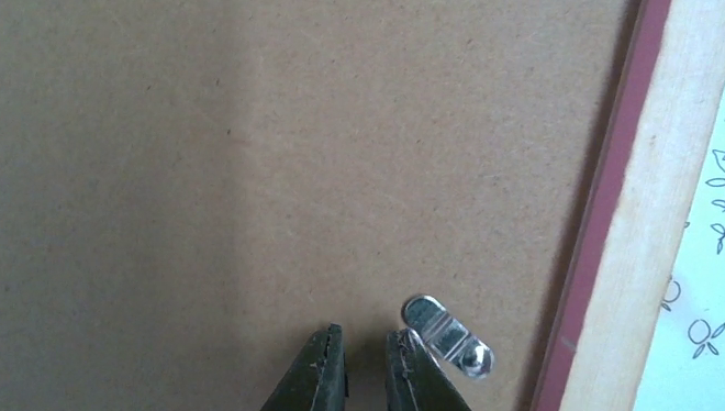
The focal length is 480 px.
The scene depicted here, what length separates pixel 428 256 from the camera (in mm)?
99

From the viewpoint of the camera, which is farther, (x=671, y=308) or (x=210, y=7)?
(x=671, y=308)

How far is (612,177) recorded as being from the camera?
0.097 meters

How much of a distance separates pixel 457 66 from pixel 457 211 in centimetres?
2.9

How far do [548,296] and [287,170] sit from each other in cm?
6.1

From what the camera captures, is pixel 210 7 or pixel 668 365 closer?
pixel 210 7

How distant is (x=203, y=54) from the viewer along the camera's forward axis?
9.1 centimetres

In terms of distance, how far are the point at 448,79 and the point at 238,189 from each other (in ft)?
0.156

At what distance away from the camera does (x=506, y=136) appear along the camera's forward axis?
97 millimetres

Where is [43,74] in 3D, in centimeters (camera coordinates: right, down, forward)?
(-6.2, -2.6, 9.0)

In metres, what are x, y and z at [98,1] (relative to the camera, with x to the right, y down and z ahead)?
(-0.051, -0.039, 0.089)

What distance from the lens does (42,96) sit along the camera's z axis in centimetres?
9.1

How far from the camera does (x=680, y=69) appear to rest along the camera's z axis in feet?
0.314

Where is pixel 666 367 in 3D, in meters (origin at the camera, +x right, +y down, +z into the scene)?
(0.073, 0.039, 0.115)

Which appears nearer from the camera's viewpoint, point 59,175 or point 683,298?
point 59,175

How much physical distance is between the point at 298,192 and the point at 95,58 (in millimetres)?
47

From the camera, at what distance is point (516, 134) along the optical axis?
0.097 metres

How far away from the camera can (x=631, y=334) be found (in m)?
0.102

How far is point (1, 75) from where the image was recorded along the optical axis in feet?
0.294

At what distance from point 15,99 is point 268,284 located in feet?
0.201

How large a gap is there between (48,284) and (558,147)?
0.107 meters
